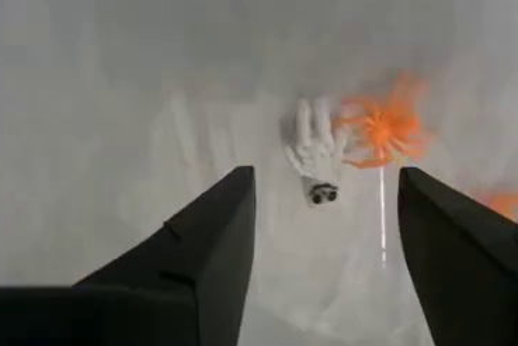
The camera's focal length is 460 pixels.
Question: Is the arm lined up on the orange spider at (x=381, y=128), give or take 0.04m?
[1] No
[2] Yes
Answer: [2] Yes

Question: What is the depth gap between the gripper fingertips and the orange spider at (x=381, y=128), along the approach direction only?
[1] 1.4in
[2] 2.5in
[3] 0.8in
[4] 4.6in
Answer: [1] 1.4in

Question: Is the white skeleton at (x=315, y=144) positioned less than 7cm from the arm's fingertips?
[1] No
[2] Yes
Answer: [2] Yes

